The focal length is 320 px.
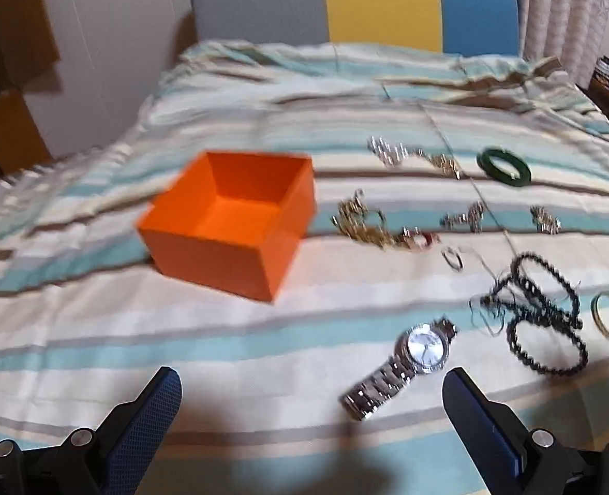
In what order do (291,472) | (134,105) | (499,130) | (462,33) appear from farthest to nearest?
1. (134,105)
2. (462,33)
3. (499,130)
4. (291,472)

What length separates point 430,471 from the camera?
0.446ft

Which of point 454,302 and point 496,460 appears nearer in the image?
point 496,460

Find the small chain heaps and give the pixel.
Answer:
[367, 226]

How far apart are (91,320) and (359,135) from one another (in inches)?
13.66

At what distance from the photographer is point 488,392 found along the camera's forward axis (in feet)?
0.54

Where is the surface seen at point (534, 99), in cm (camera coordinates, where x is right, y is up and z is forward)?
(71.5, 49.7, 74.1)

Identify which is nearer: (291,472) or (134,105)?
(291,472)

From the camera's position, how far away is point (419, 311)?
20.9 cm

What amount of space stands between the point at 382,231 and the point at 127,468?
24.3 cm

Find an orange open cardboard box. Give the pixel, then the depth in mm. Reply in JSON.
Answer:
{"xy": [230, 226], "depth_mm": 275}

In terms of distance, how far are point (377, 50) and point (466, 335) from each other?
0.93 m

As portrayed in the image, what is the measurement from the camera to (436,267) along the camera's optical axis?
235 millimetres

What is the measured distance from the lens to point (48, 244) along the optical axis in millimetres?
287

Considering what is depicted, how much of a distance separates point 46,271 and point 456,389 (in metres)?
0.38

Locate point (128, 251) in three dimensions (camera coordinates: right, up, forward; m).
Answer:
(-0.164, 0.000, 0.266)

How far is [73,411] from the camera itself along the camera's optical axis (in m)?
0.17

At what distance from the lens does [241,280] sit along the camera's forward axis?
21.1 cm

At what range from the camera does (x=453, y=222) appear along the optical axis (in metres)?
0.27
